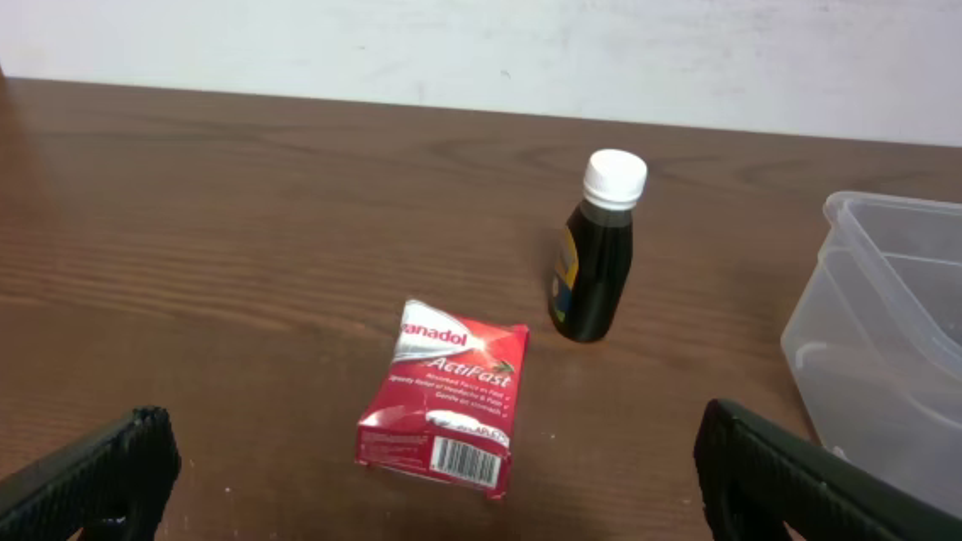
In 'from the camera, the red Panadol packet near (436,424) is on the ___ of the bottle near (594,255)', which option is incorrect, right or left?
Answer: Right
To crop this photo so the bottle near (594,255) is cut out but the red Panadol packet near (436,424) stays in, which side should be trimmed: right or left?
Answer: Right
